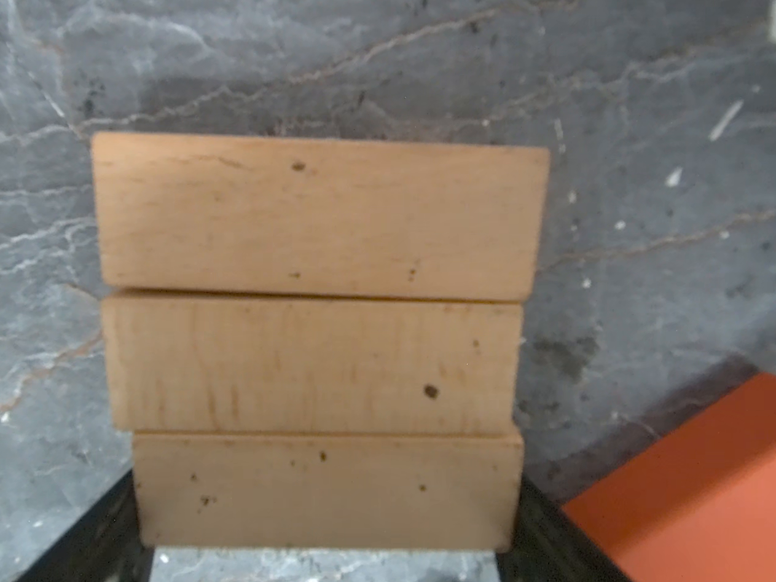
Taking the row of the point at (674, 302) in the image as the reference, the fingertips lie below it.
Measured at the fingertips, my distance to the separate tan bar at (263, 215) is 2.4 in.
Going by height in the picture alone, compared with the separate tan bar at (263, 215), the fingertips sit lower.
